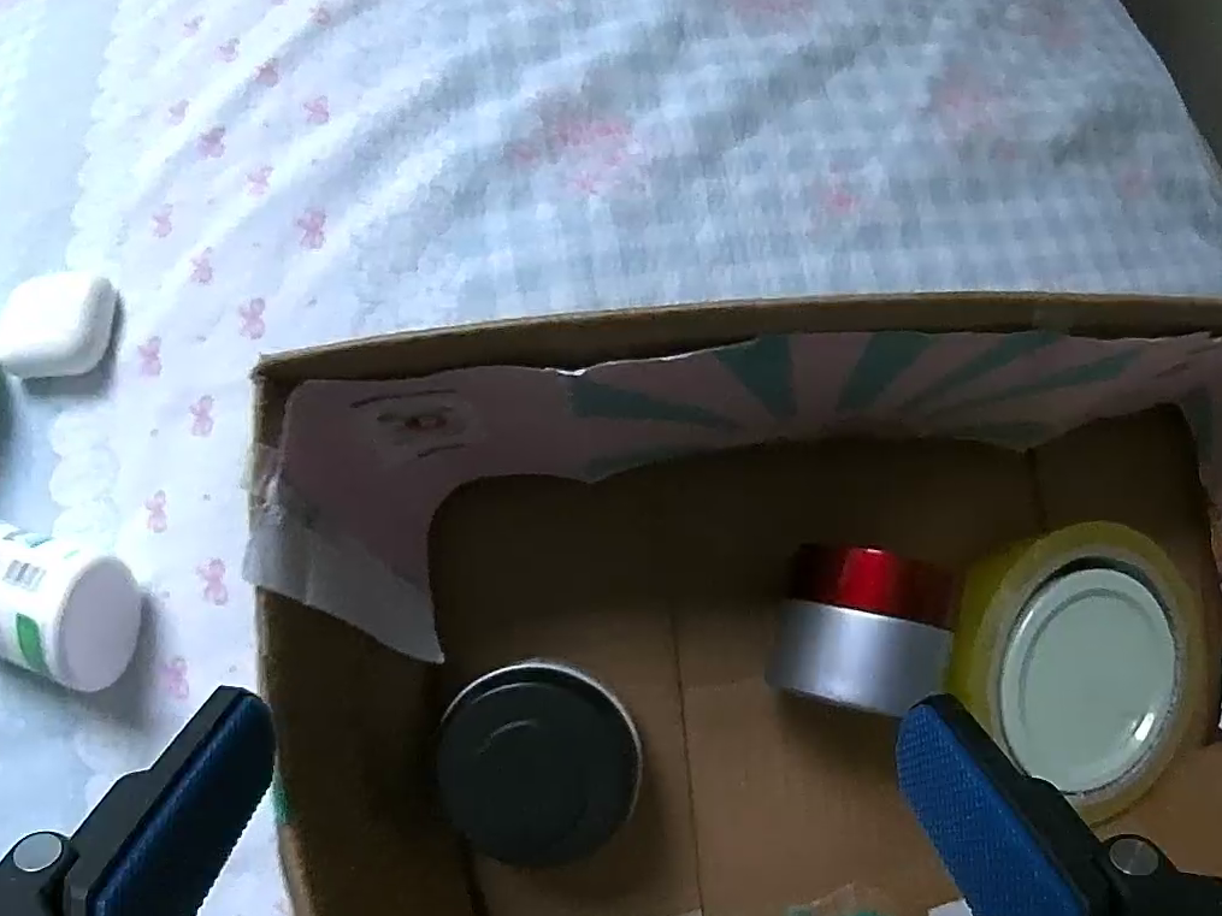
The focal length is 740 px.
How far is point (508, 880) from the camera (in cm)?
19.6
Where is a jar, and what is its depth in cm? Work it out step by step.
Position in the image: (539, 784)
Endpoints: (434, 766), (643, 766)
Size in pixels = 643 - 434 = 209 px
True size ≈ 5.1 cm
Distance from the camera = focal length × true size / size in pixels = 740 × 5.1 / 209 = 18.1 cm
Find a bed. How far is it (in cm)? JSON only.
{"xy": [589, 110], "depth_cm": 25.9}
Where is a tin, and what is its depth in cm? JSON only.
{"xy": [852, 634], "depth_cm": 16.8}
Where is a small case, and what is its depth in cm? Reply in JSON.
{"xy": [57, 328], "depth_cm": 23.4}
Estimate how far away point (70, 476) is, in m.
0.227
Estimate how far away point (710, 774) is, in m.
0.200
